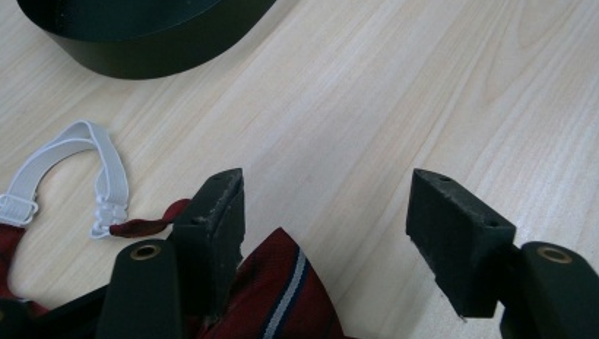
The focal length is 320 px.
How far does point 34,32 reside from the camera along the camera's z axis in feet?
0.690

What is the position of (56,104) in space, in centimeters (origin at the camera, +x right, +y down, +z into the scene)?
(-14.3, -3.8, 18.5)

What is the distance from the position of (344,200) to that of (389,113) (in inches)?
2.04

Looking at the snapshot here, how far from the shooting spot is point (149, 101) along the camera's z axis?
0.178m

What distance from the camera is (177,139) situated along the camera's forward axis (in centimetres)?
16.7

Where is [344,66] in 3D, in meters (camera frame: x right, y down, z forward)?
(0.024, -0.056, 0.174)

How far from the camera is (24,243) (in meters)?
0.154

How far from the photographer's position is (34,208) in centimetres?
15.9

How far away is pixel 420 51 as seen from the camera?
173 mm

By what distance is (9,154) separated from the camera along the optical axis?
0.574 ft

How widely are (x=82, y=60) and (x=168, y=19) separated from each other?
0.056m

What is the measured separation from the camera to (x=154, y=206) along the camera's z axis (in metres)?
0.154

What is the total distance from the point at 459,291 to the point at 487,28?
6.31 inches

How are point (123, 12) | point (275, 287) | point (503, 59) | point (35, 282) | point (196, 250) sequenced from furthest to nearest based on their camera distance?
point (123, 12), point (503, 59), point (35, 282), point (275, 287), point (196, 250)

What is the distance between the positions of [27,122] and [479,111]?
0.248m

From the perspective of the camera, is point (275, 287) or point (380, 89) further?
point (380, 89)

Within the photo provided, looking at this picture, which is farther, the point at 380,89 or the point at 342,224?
the point at 380,89

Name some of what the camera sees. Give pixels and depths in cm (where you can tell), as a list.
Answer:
- pale wood-grain worktop (427, 91): 16.3 cm
- dark red bow tie (282, 304)
- black oval tray (158, 41): 16.1 cm
